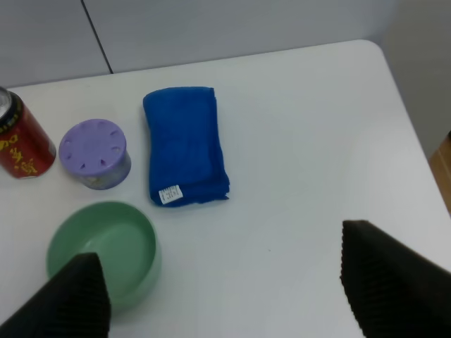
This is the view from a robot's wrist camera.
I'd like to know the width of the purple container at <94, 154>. 74 millimetres
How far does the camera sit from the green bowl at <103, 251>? 493 millimetres
